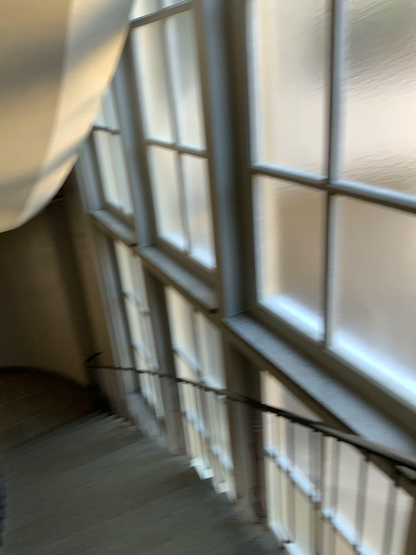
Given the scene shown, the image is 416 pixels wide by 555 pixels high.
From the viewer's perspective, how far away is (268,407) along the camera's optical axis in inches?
122

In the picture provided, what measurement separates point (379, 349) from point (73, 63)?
2227 mm

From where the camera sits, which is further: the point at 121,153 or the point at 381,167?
the point at 121,153

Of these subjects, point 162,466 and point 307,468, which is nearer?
point 307,468

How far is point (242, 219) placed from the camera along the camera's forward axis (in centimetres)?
274

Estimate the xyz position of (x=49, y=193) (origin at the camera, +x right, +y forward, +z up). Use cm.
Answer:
(-154, 450, 77)

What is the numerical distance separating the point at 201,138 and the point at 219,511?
243 centimetres

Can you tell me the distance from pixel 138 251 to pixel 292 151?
7.15ft

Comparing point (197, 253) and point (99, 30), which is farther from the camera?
point (197, 253)

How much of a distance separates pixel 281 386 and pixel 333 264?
0.85 m

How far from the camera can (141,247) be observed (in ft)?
13.6

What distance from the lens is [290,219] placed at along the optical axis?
2301mm

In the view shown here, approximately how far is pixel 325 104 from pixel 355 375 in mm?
1271

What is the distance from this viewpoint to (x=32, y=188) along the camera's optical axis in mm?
4227

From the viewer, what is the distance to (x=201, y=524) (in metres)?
2.93

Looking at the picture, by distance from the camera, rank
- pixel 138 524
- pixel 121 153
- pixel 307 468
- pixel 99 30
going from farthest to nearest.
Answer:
pixel 121 153
pixel 138 524
pixel 307 468
pixel 99 30

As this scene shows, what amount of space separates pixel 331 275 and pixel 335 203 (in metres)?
0.36

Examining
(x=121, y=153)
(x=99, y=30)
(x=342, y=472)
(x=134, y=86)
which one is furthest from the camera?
(x=121, y=153)

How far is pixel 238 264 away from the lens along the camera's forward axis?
2877 millimetres

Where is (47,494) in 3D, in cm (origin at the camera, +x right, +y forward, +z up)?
(-145, 418, -203)

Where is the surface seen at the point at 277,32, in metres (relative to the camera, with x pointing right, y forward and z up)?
(0.35, 2.29, 1.19)

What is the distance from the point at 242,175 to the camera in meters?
2.62

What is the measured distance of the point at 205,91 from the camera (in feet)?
8.36
